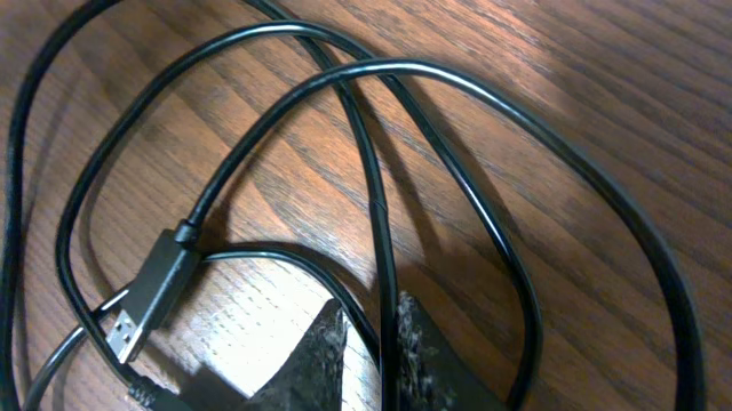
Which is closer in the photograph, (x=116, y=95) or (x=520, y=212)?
(x=520, y=212)

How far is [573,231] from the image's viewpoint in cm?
10.3

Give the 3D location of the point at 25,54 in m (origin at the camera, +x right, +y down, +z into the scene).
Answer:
(-0.134, -0.060, 0.147)

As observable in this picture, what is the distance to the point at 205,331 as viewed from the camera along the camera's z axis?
0.391 feet

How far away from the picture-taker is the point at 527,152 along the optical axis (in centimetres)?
10.8

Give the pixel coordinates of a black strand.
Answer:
(374, 206)

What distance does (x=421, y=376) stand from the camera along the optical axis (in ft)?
0.212

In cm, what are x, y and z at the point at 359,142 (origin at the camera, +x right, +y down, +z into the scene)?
(-0.1, -1.9, 11.3)

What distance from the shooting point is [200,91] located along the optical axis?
0.130m

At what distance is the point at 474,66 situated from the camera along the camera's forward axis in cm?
11.4

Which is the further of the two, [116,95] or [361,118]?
[116,95]

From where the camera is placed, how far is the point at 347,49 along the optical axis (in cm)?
11.8

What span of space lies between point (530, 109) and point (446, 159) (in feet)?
0.096

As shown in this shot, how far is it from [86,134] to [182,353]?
0.089m

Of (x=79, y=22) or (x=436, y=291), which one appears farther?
(x=79, y=22)

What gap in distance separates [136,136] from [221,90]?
0.036m

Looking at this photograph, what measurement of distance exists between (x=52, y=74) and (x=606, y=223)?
20.1 centimetres

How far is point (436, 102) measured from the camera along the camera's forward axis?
11.5 centimetres
